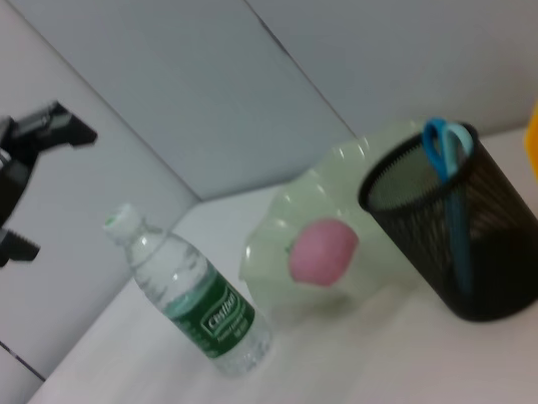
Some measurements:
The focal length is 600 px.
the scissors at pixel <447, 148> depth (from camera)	37 cm.
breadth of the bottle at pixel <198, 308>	6 cm.
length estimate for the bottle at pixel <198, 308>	17 cm.
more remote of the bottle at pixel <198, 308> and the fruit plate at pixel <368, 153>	The fruit plate.
